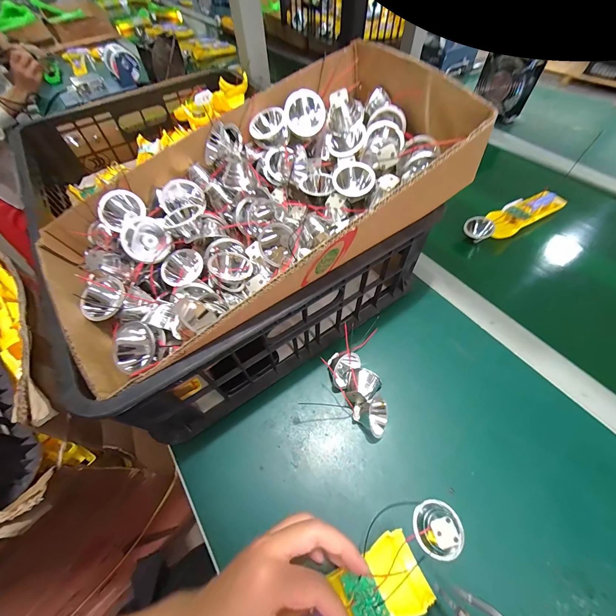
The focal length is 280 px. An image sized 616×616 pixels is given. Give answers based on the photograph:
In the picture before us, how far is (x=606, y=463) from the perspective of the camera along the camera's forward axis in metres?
0.28

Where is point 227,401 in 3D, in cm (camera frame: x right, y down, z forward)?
(-9.5, 11.0, 32.8)

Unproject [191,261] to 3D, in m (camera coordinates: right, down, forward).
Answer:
(-0.127, -0.051, 0.305)

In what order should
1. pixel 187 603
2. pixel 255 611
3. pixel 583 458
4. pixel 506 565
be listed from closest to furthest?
pixel 255 611, pixel 187 603, pixel 506 565, pixel 583 458

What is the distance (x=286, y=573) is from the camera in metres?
0.19

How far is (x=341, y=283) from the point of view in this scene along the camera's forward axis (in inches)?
11.18

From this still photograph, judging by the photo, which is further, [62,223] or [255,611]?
[62,223]

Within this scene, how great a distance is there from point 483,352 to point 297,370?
0.24 metres

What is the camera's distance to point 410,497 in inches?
11.08

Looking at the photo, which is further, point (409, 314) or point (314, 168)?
point (409, 314)

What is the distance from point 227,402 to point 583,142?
3.645 feet

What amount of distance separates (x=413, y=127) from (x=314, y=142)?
0.12 meters

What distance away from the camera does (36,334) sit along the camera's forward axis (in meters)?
0.36

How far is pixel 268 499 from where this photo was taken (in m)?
0.29

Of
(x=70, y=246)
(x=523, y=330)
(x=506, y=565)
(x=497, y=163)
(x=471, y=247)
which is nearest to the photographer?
(x=506, y=565)

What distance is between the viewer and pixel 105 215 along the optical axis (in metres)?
0.29

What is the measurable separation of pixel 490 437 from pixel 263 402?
0.25 meters

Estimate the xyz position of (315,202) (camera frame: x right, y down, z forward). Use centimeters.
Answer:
(0.8, -12.3, 32.5)

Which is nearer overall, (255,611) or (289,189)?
(255,611)

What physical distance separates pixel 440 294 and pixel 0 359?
617 mm

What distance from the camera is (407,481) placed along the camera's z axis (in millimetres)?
287

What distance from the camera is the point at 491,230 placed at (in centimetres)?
44.9

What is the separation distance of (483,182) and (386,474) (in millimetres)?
859
